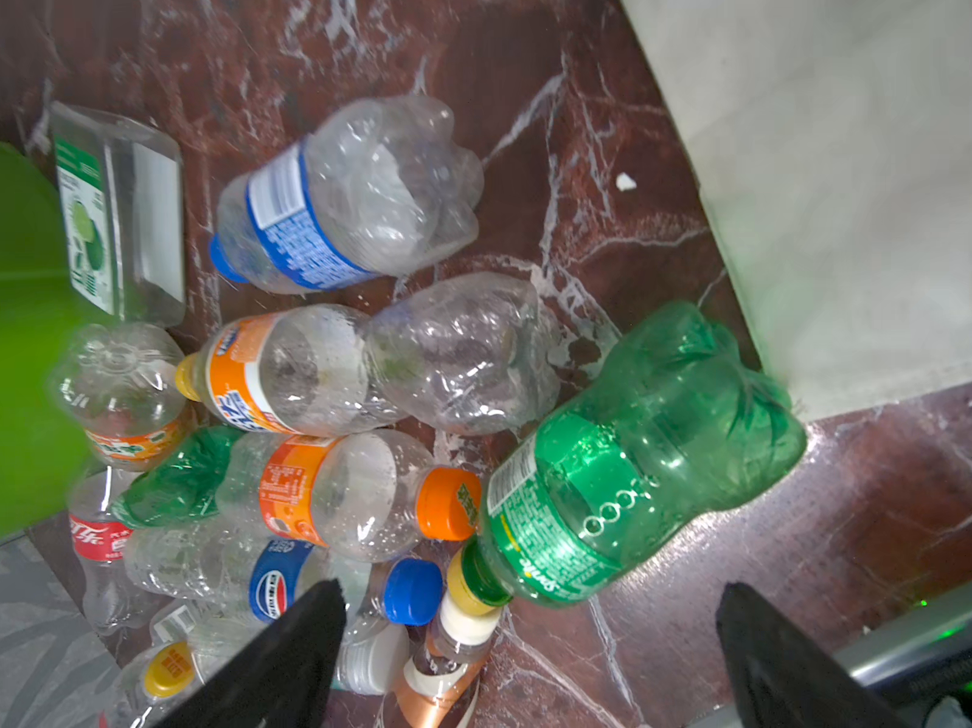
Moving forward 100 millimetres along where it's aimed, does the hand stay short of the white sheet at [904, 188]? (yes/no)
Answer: No.
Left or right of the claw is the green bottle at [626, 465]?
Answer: I'd say right.
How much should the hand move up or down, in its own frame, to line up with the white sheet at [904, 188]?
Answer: It's 3.0 inches up.
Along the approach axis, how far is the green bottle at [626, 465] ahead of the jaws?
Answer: Around 1.4 inches to go.
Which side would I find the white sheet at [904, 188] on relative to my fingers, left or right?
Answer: Easy: right.
